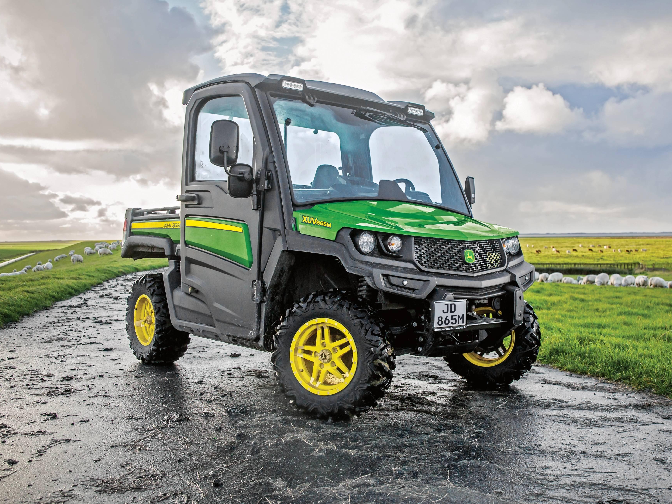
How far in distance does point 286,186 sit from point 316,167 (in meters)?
0.48

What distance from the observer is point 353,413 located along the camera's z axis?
4639 millimetres

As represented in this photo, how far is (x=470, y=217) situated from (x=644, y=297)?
50.2 feet

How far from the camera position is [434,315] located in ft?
15.1

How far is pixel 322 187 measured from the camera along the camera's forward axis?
17.8 feet

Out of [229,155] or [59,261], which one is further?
[59,261]

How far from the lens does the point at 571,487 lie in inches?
135

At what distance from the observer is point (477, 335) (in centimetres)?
520

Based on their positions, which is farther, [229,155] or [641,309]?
[641,309]

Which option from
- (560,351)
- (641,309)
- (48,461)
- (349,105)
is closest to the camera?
(48,461)

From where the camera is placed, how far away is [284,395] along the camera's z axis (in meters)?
5.33

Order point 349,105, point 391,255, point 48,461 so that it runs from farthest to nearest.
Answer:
1. point 349,105
2. point 391,255
3. point 48,461

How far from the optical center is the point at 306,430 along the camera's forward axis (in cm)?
447

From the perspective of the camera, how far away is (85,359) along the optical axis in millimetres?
7447

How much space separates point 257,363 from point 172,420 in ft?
8.29

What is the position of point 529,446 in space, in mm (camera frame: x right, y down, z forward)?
(1367, 1376, 4158)

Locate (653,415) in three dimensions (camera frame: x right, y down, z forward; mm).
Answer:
(2751, 1419, 5108)

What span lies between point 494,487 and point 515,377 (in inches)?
108

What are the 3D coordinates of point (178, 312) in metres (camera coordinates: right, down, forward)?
(-1.74, 0.67, 6.52)

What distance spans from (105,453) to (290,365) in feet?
5.09

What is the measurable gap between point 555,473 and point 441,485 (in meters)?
0.79

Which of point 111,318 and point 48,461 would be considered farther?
point 111,318

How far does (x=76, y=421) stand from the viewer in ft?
15.8
